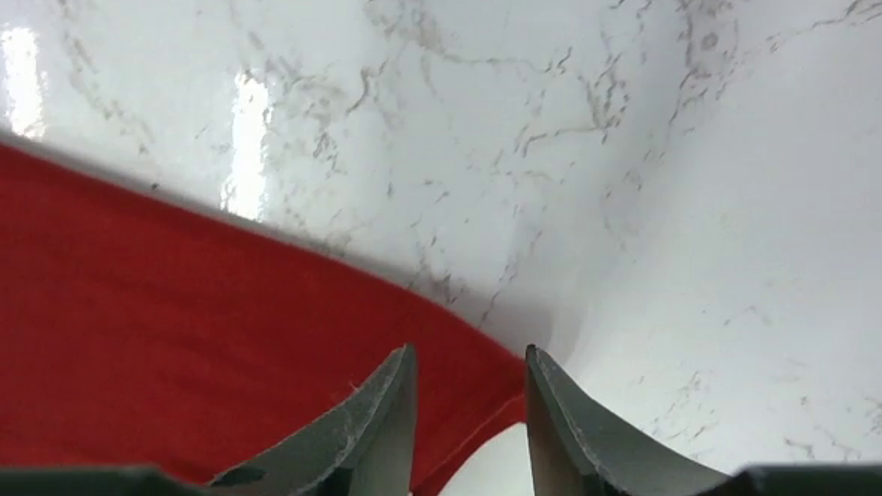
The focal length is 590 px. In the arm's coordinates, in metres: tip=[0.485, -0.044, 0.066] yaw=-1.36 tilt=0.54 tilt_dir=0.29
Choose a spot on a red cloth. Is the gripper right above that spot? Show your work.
Red cloth: at (174, 339)
Spot straight below the gripper: (478, 293)
Error right in the image ≈ -0.108 m
Error up in the image ≈ -0.018 m
Image right, in the arm's axes = (cos(yaw), sin(yaw)) = (cos(-1.36), sin(-1.36)) = (0.209, -0.978)
Image up, in the arm's axes = (-sin(yaw), cos(yaw)) = (0.978, 0.209)
Move = error right · image right + error up · image up = -0.108 · (0.209, -0.978) + (-0.018) · (0.978, 0.209) = (-0.040, 0.102) m
Target = tip + move = (0.485, -0.044) + (-0.040, 0.102) = (0.445, 0.058) m
Length of the move = √((-0.040)² + 0.102²) = 0.110 m
Lined up (within 0.02 m)? 0.110 ≥ 0.02, so no
